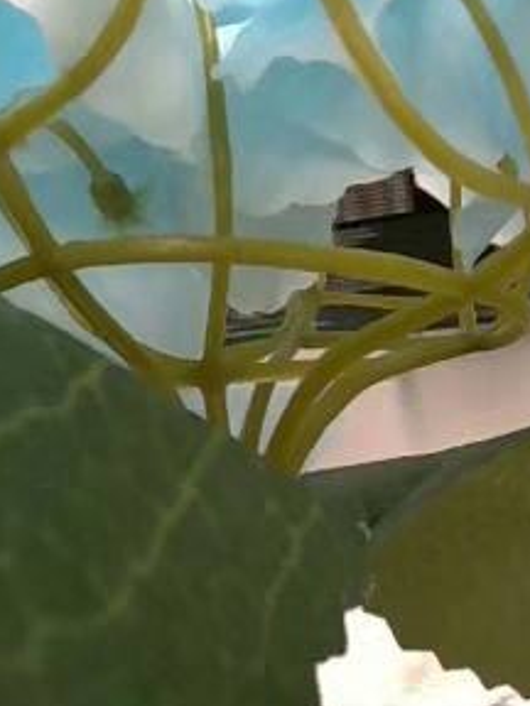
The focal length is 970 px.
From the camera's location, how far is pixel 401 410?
2.201 meters

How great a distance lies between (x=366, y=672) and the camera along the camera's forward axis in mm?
2052

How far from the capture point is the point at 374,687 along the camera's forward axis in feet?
6.528

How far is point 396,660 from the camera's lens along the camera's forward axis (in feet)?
6.797

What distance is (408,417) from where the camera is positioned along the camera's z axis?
219.3 cm
